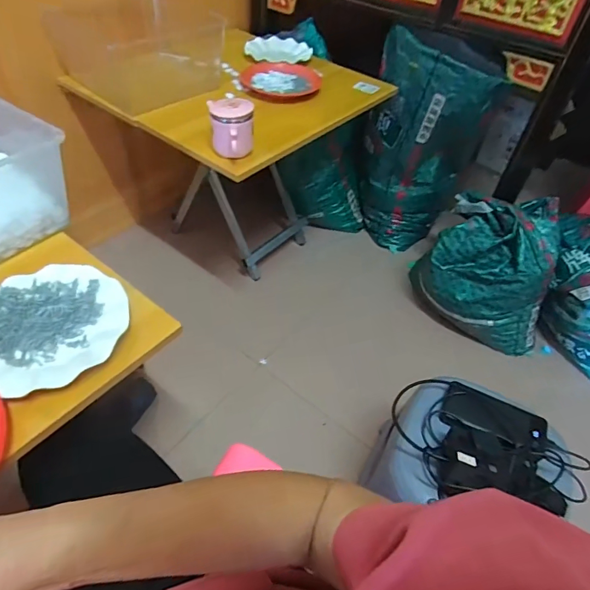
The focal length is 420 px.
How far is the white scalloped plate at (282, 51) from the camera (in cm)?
116.1
